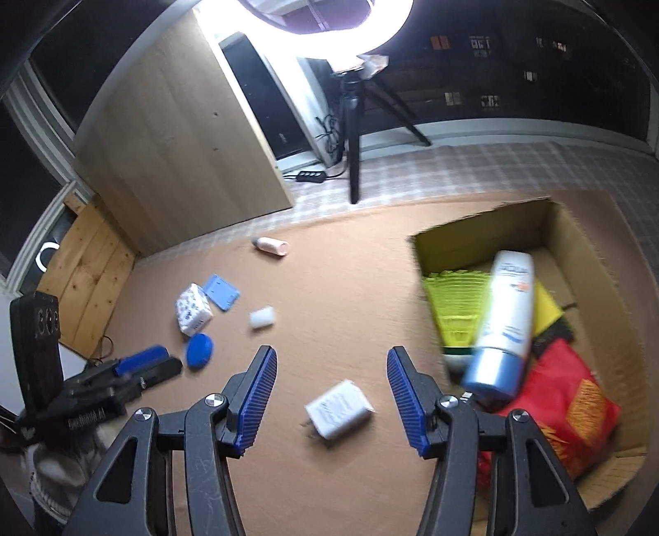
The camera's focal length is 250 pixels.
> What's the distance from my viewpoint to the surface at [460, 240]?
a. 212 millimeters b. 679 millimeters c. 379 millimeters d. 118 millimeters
a
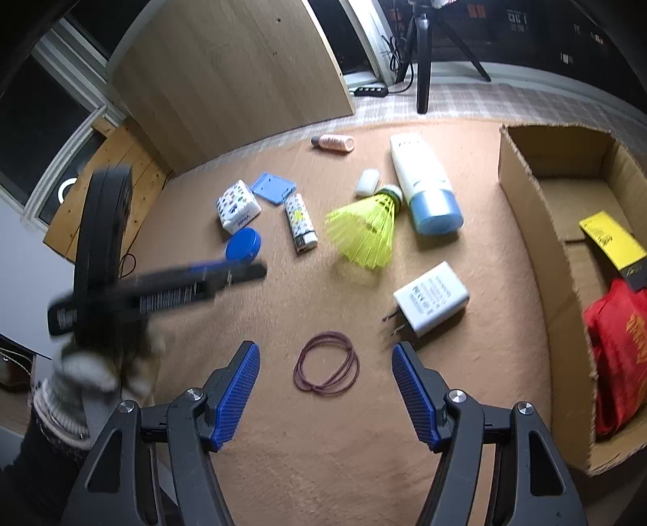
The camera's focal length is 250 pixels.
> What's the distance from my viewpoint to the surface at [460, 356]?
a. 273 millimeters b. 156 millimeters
b
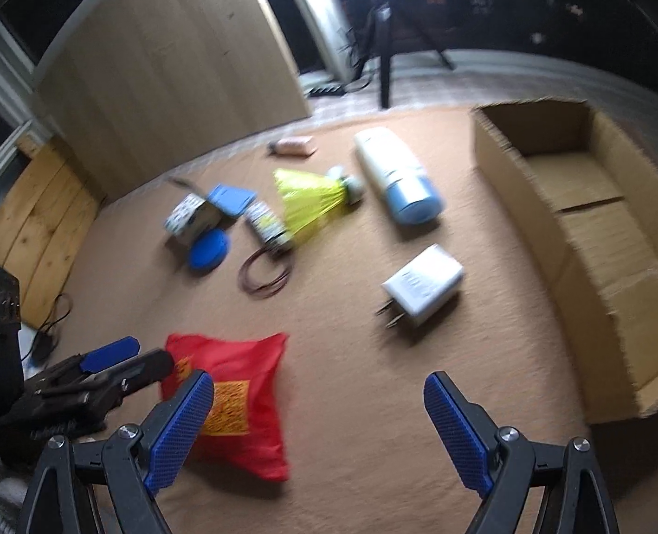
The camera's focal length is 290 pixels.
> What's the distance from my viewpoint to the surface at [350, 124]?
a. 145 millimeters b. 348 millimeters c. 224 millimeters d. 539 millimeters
b
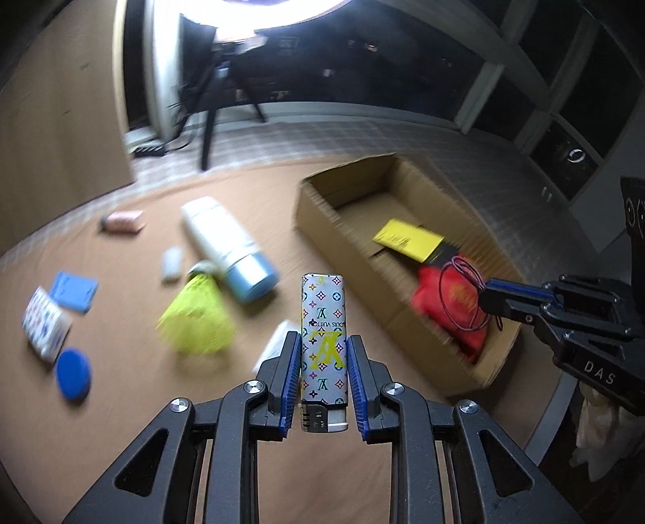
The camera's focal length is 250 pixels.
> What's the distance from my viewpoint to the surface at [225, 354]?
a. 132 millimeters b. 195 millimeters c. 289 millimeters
b
